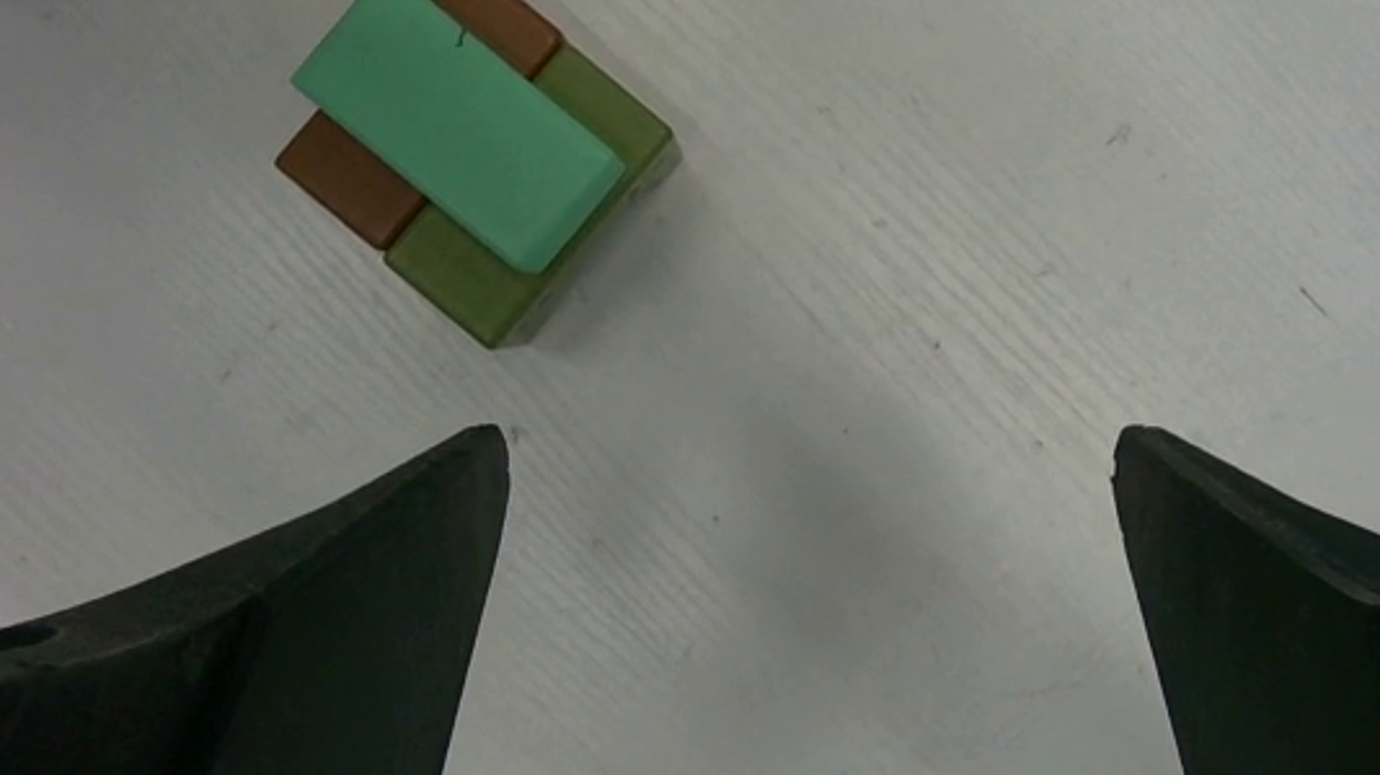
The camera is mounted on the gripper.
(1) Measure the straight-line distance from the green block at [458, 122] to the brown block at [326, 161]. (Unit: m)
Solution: ~0.034m
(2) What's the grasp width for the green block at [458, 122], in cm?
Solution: ~3.0cm
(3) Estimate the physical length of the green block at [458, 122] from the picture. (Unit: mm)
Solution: ~61mm
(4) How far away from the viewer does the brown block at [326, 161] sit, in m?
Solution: ~0.207m
